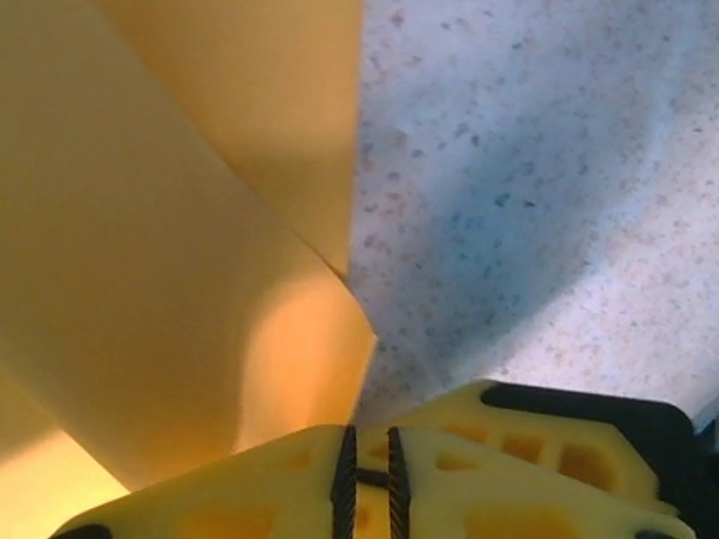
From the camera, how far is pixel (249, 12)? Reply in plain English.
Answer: The distance between the lens and pixel (249, 12) is 3.1 inches.
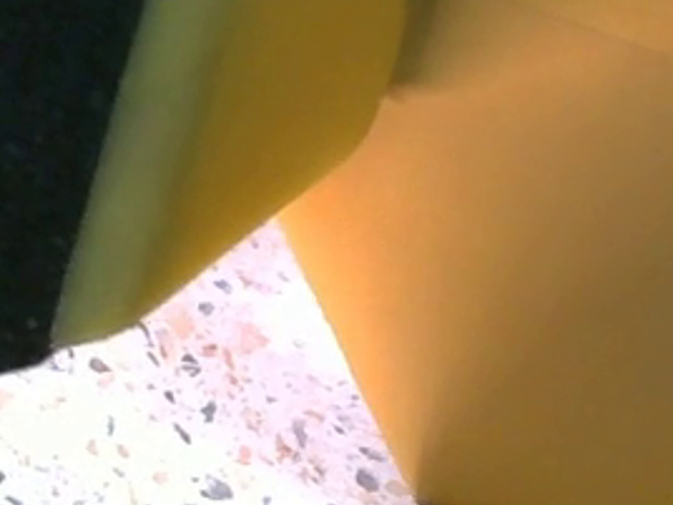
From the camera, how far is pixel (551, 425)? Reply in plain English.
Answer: The distance between the lens and pixel (551, 425) is 3.7 inches.
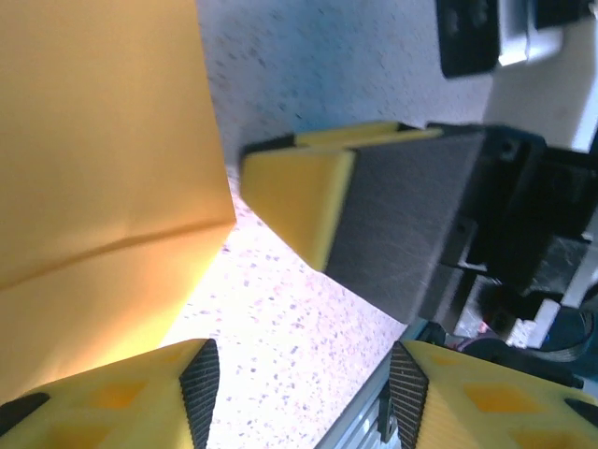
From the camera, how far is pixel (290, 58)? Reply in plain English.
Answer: The distance between the lens and pixel (290, 58) is 6.1 inches.
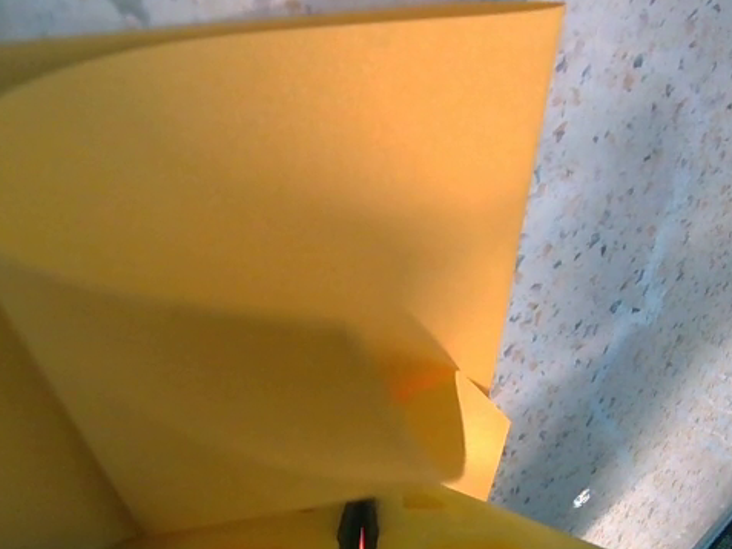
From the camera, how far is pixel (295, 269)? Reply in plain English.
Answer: The distance between the lens and pixel (295, 269) is 2.6 inches.
